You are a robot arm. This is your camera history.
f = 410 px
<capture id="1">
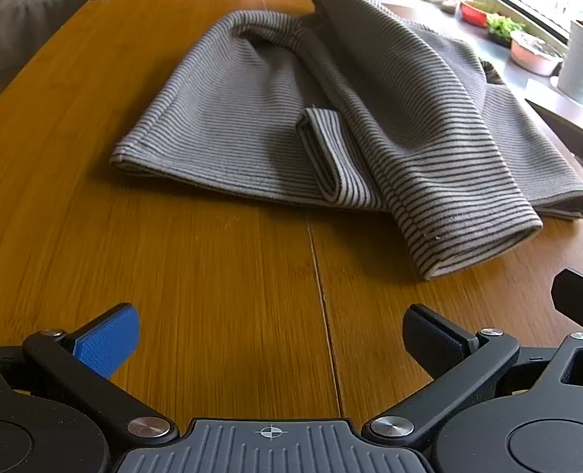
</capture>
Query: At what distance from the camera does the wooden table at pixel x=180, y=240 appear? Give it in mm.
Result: 215
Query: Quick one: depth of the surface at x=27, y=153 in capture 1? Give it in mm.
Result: 252
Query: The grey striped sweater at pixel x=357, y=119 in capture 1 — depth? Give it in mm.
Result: 257
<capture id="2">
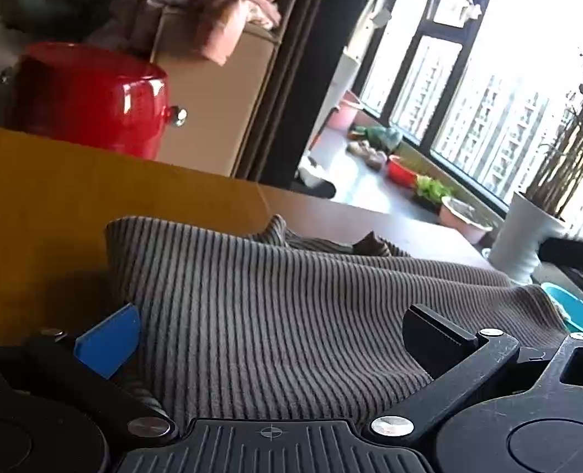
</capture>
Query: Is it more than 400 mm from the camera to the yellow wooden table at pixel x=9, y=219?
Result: No.
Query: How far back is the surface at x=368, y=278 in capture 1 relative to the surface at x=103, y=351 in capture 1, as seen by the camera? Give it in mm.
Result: 100
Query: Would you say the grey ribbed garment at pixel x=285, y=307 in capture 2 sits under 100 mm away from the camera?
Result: No.
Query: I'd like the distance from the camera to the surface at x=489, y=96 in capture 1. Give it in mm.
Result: 342
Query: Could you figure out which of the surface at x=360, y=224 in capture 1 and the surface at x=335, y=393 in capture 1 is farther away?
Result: surface at x=360, y=224 in capture 1
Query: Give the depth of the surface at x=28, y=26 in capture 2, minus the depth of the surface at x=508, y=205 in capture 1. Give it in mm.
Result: 726
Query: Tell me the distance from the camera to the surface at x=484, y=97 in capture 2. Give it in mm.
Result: 2508
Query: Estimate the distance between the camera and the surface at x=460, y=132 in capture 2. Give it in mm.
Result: 2726
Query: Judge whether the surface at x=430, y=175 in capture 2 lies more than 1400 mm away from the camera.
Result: Yes.
